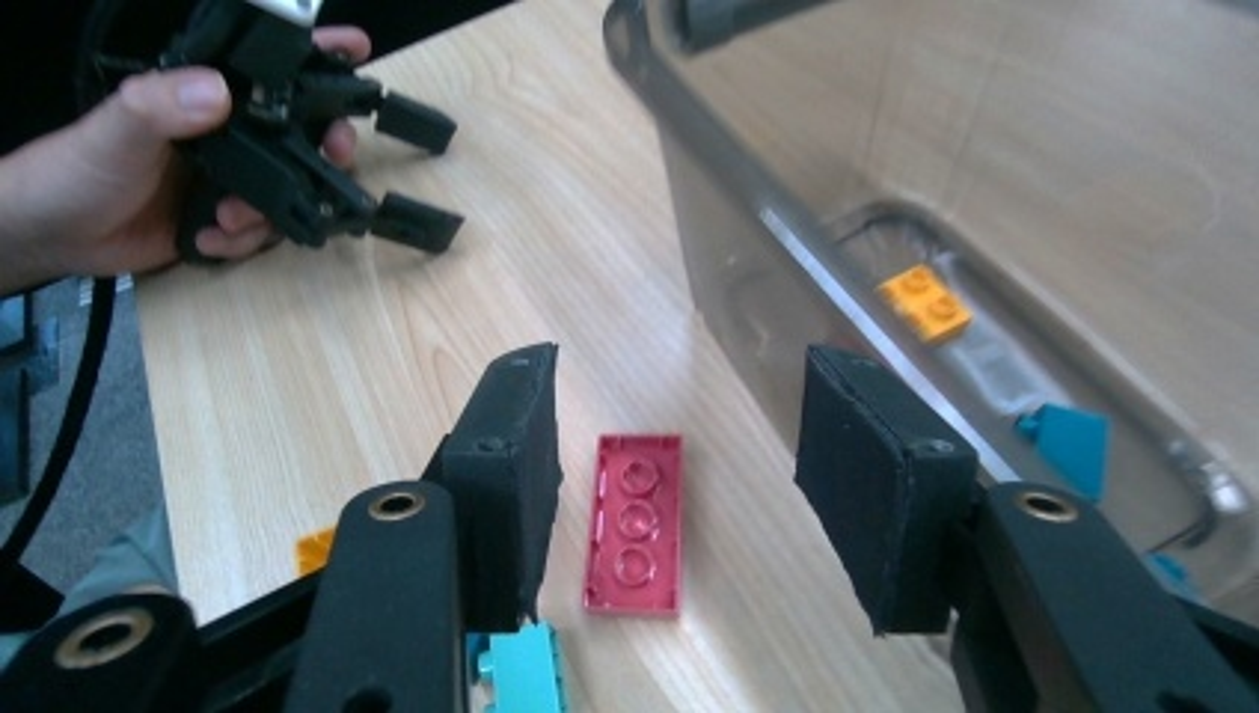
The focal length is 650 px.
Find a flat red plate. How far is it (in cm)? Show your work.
Location: (639, 503)
Edge pixels: (630, 612), (637, 434)
Size in pixels = √((637 - 630)² + (612 - 434)²) = 178 px
Real size ≈ 6.3 cm
Depth = focal length · real size / size in pixels = 650 · 6.3 / 178 = 23.0 cm
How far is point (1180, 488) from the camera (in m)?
0.218
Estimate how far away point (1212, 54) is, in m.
0.186
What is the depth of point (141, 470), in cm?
105.2
